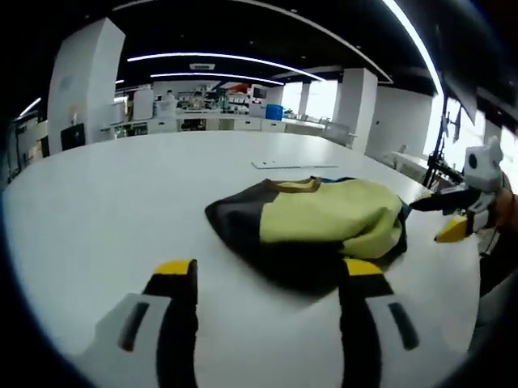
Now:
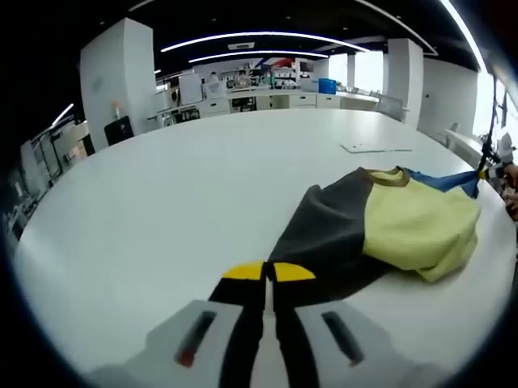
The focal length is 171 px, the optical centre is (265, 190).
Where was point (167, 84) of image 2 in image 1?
[126, 96]
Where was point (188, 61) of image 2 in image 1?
[150, 76]
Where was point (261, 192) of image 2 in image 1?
[152, 199]
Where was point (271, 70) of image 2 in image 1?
[225, 94]
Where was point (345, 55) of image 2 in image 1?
[300, 83]
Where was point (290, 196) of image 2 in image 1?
[173, 204]
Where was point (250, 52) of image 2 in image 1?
[209, 74]
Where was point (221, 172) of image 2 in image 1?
[130, 182]
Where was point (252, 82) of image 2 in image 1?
[205, 104]
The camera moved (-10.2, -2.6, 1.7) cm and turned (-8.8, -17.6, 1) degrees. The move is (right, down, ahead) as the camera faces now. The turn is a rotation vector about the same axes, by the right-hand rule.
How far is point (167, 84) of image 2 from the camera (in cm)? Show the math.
In image 1: (126, 96)
Lens distortion: too large to triangulate
Depth by eye ≈ 451.2 cm
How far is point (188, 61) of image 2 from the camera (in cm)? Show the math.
In image 1: (150, 76)
Lens distortion: too large to triangulate
Depth by eye ≈ 462.0 cm
